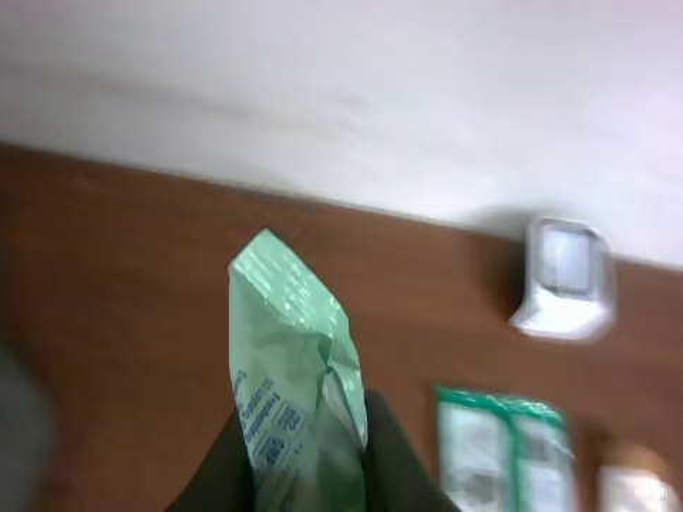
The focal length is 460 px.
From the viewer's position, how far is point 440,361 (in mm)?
541

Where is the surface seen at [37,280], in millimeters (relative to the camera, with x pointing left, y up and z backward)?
(345, -28, -504)

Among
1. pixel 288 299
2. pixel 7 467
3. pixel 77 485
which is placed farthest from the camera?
pixel 77 485

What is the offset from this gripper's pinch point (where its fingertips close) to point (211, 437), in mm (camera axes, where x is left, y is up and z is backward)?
(125, -148, -360)

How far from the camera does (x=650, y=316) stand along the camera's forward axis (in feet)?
2.058

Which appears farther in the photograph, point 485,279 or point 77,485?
point 485,279

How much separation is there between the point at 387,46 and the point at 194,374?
0.382 metres

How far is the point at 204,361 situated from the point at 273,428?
449mm

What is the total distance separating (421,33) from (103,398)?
468 millimetres

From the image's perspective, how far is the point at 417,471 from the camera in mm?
67

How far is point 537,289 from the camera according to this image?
0.538 meters

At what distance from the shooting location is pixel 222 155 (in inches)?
22.88

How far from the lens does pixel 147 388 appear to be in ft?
1.531

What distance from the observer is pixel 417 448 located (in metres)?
0.486

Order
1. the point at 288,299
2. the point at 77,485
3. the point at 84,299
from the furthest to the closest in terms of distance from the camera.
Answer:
the point at 84,299, the point at 77,485, the point at 288,299

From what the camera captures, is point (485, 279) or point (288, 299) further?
point (485, 279)

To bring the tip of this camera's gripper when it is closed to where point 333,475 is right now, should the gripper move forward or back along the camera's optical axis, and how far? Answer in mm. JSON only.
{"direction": "back", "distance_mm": 24}

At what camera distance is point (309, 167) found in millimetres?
581

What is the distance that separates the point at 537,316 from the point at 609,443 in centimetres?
15.8

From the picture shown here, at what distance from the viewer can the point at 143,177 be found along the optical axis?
0.602 m

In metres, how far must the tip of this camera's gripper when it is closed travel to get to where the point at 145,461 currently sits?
0.418

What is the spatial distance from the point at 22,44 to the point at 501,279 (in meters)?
0.623

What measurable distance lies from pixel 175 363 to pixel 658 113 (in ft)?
1.790

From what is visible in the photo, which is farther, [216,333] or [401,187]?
[401,187]

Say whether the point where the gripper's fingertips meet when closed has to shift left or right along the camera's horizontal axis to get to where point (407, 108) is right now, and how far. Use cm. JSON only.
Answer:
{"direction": "right", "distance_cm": 7.5}

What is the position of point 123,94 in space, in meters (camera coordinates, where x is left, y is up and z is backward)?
(0.249, 0.184, -0.512)

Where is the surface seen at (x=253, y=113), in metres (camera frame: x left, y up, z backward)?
(0.099, 0.161, -0.516)
